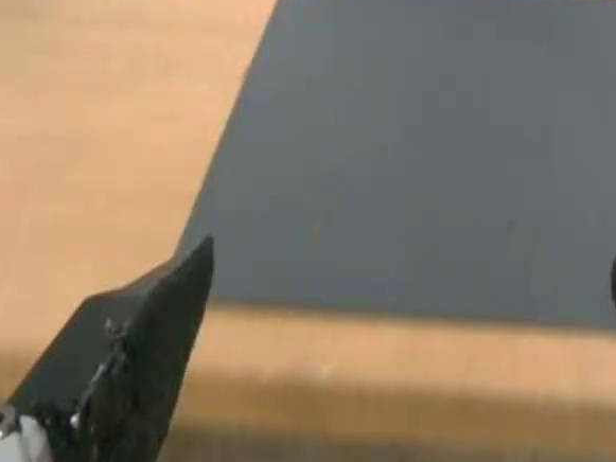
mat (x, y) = 550,132
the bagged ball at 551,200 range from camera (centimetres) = not found
